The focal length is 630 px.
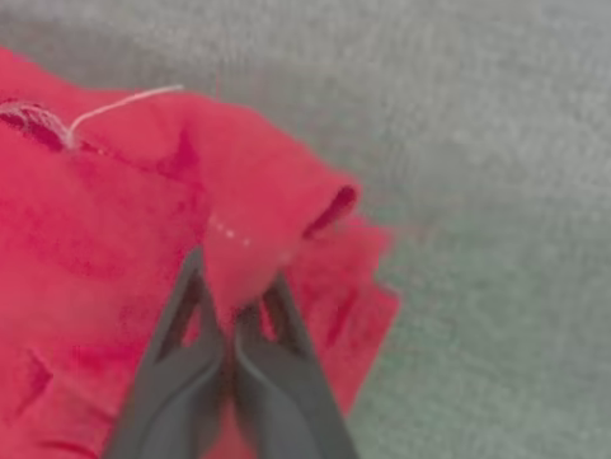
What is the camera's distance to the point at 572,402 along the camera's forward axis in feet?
0.518

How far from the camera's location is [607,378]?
0.158 m

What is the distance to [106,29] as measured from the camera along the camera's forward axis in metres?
0.157

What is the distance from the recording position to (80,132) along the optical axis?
0.126 m

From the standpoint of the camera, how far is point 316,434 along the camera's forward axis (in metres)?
0.069

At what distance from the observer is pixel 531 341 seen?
0.517ft

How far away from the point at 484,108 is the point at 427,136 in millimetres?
15

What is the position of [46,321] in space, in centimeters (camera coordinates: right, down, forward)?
(-5.7, 2.1, 13.5)

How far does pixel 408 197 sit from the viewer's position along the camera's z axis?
15.7 centimetres

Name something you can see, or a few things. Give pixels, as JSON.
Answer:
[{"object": "red hem", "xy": [280, 204]}]

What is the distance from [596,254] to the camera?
15.8 cm

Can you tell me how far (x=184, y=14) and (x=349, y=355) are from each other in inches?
3.69

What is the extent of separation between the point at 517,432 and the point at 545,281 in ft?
0.116

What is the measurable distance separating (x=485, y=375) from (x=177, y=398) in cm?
10.3

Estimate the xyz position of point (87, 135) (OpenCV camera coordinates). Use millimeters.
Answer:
(-46, -20, 126)
